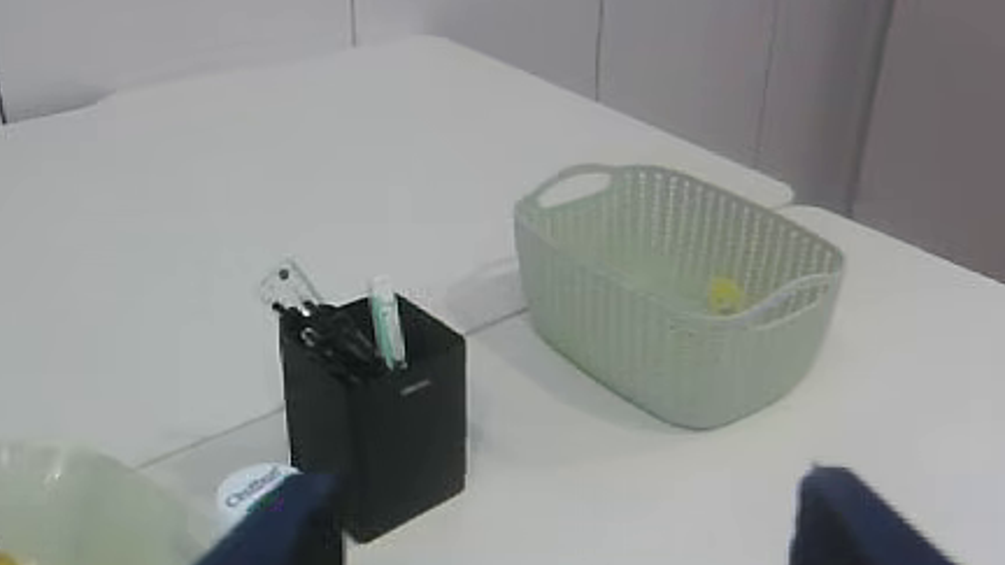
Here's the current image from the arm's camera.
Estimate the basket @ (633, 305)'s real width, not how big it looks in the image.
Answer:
Around 21.2 cm across.
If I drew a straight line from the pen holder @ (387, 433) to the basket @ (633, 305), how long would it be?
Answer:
Estimated: 17.7 cm.
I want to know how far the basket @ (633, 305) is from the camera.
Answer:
I'd estimate 69.0 cm.
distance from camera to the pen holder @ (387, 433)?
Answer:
Looks like 59.4 cm.
